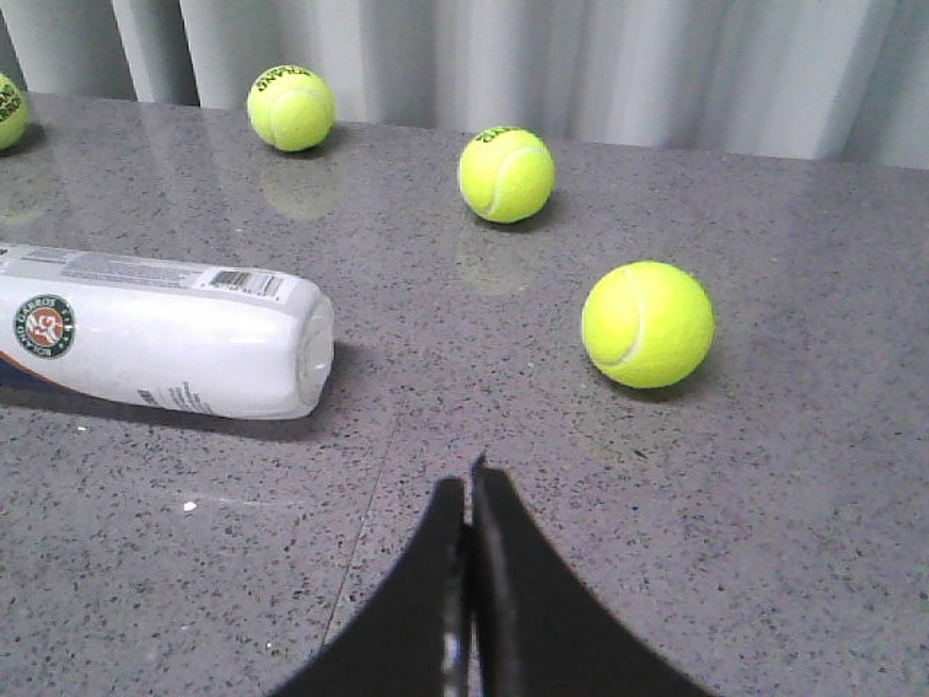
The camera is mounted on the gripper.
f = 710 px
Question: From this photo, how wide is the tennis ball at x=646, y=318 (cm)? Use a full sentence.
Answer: The tennis ball at x=646, y=318 measures 6.6 centimeters across.

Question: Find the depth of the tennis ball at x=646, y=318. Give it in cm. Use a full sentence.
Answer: From the viewpoint of this photo, the tennis ball at x=646, y=318 is 35.3 centimeters away.

